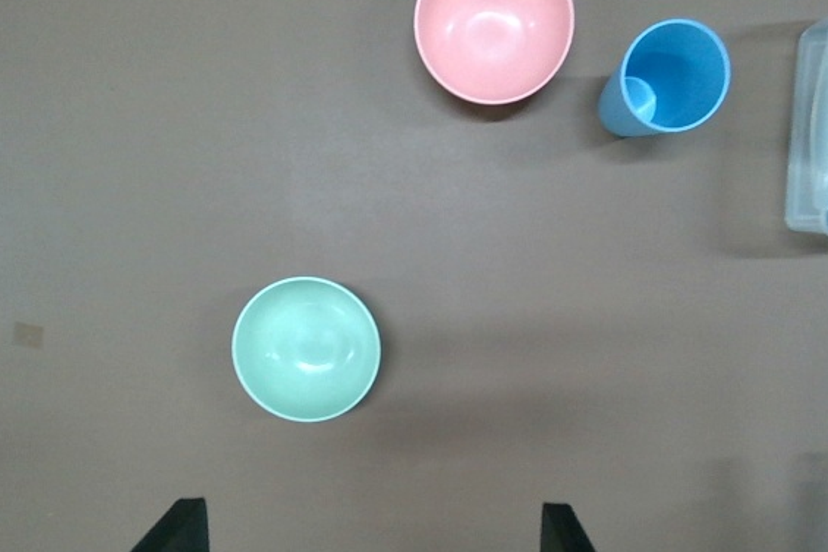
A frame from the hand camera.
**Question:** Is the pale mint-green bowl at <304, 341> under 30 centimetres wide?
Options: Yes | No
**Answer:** Yes

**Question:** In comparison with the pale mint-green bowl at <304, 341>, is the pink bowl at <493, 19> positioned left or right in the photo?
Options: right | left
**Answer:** right

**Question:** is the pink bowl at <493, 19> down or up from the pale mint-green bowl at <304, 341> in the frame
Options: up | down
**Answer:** up

